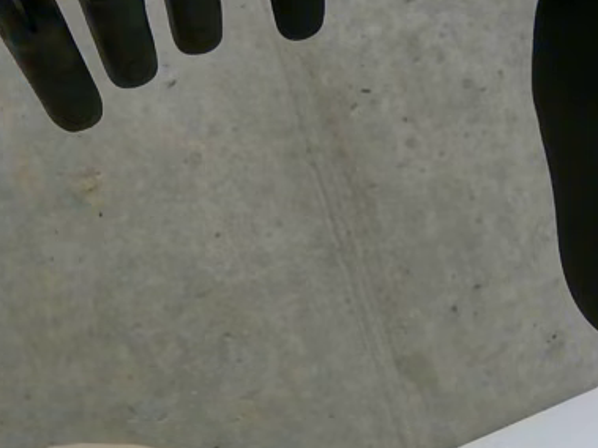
For this image, determine the depth of the spot at (553, 328). I need it in centimetres.
=> 74.2 centimetres
In this picture, how far from the camera is the spot at (354, 373)? I need it in centimetres.
=> 68.9 centimetres
At what distance from the camera does the spot at (344, 112) appear? I need it in centimetres.
=> 71.2 centimetres
How far does the spot at (283, 393) lie from the point of view of this shot? I need it in centimetres.
=> 67.2 centimetres
How far back from the lens is the spot at (519, 245)? I need it in centimetres.
=> 74.2 centimetres
Give an estimate of the distance between the spot at (283, 393) and the spot at (519, 245). I need it in centimetres.
=> 33.3 centimetres
What's the depth to the spot at (300, 275)? I need it in centimetres.
=> 68.7 centimetres
